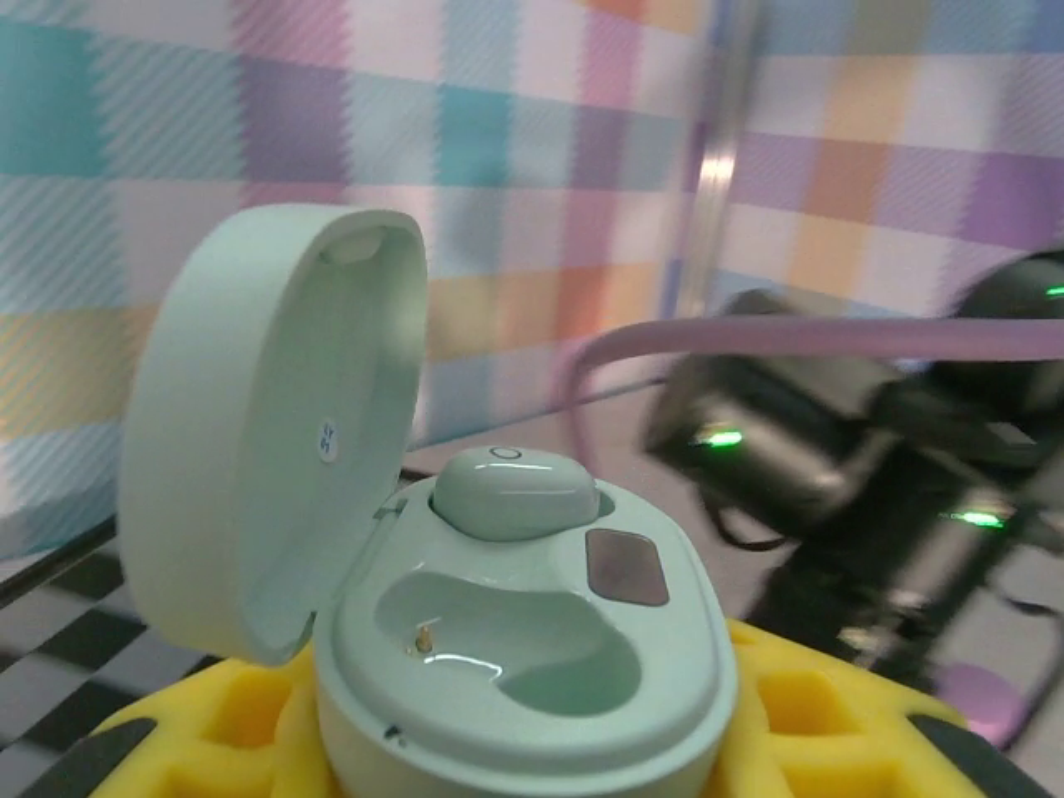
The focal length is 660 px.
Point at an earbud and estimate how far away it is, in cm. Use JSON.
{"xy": [501, 494], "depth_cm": 7.7}
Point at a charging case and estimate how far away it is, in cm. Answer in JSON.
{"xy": [559, 664], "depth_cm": 6.1}
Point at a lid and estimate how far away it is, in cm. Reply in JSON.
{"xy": [241, 589], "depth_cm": 5.1}
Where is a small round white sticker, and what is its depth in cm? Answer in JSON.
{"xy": [326, 433], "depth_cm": 8.1}
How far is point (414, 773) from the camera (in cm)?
4.8
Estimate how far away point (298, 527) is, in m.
0.07
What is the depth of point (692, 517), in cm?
59.3
